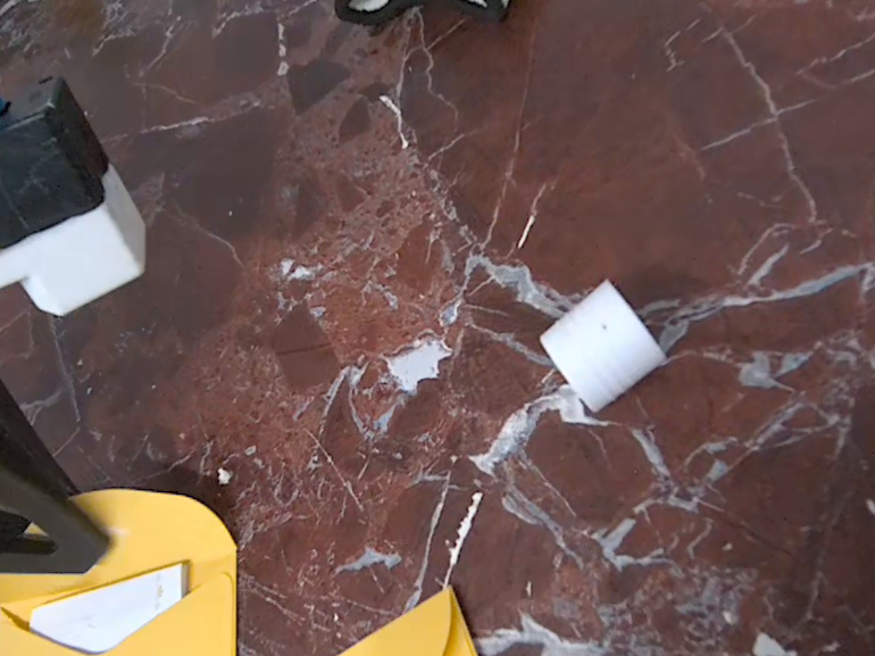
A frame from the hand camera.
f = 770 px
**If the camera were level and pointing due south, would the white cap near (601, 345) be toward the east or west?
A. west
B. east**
A

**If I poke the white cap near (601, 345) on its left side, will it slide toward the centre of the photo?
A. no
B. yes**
A

